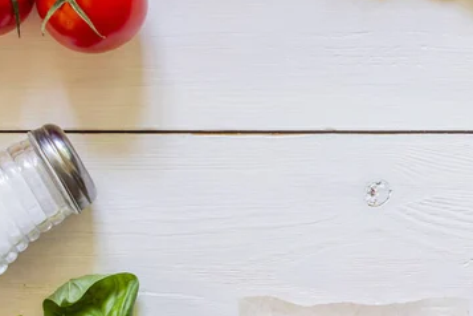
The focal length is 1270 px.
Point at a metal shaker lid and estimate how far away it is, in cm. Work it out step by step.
Position in the image: (65, 165)
Edges: (41, 126), (89, 205)
Size in pixels = sqrt((89 - 41)^2 + (205 - 126)^2) = 92 px
Real size: about 4.7 cm
Distance from the camera = focal length * real size / size in pixels = 1270 * 4.7 / 92 = 64.9 cm
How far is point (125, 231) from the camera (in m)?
0.698
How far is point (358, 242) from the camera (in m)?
0.701
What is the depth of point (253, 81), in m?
0.702
